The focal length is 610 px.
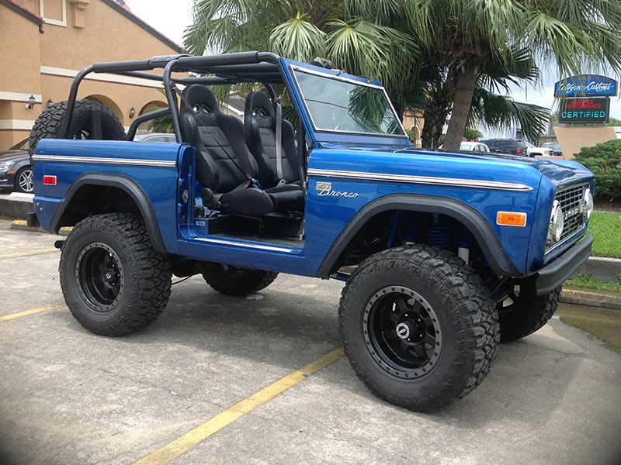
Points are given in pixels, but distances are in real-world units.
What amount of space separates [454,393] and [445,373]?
125mm

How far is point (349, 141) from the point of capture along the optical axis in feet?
14.7

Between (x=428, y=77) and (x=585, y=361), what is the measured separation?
281 inches

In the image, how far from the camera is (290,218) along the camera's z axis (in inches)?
193

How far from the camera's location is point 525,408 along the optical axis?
3.78 m

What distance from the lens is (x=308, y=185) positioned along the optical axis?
13.0 ft

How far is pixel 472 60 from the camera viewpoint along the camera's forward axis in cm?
983

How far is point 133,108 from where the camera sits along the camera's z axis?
2364 cm

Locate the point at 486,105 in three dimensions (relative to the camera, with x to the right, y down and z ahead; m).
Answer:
(3.36, -2.42, 11.70)

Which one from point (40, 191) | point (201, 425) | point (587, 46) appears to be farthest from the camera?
point (587, 46)

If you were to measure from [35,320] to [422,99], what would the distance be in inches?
297

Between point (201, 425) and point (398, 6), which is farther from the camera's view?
point (398, 6)

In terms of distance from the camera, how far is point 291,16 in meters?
10.5

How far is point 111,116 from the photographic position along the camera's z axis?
5863 millimetres

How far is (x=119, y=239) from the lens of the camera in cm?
464

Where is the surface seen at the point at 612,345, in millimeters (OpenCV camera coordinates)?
(2492, 931, 5047)

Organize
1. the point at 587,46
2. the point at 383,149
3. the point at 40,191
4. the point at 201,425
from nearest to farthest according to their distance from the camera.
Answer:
the point at 201,425, the point at 383,149, the point at 40,191, the point at 587,46

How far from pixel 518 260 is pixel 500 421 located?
0.99 m

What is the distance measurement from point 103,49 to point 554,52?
17.9 m

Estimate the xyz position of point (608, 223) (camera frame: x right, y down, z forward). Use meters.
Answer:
(4.18, -0.13, 8.61)

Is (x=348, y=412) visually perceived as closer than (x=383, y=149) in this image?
Yes

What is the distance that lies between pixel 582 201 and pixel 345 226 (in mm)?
1710
